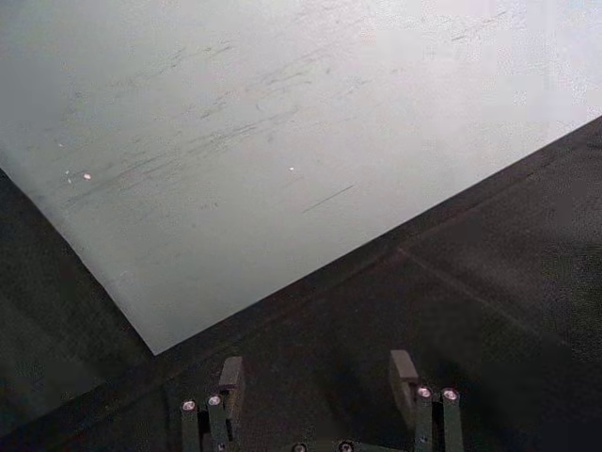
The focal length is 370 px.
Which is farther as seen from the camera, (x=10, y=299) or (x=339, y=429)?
(x=10, y=299)

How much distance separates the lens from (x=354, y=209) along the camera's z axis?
0.803m

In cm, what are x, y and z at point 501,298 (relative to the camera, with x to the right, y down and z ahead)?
(17.8, 6.9, 32.9)

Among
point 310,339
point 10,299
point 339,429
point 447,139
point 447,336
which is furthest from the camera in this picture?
point 447,139

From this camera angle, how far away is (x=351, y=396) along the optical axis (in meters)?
0.291

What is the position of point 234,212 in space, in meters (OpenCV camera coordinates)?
(-0.130, -0.015, 0.712)

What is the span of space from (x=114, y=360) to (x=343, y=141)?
584 millimetres

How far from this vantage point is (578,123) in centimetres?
96.0

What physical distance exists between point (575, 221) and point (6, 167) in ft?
2.508

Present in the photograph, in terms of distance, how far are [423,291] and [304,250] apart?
445mm

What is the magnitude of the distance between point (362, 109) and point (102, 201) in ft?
1.669

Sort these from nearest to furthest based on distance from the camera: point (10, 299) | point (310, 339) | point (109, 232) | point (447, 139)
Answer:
point (310, 339) → point (10, 299) → point (109, 232) → point (447, 139)

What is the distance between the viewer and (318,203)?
0.768 metres

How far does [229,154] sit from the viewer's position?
0.676 metres

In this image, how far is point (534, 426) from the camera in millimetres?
243

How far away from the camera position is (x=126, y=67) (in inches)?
22.81

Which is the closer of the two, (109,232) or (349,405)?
(349,405)

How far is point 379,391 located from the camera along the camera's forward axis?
0.944ft

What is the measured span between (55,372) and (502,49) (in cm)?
105.1

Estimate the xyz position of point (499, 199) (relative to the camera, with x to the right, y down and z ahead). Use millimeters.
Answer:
(235, -25, 439)

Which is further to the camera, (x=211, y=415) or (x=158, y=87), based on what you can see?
(x=158, y=87)

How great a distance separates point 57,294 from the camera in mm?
579

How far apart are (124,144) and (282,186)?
0.946ft
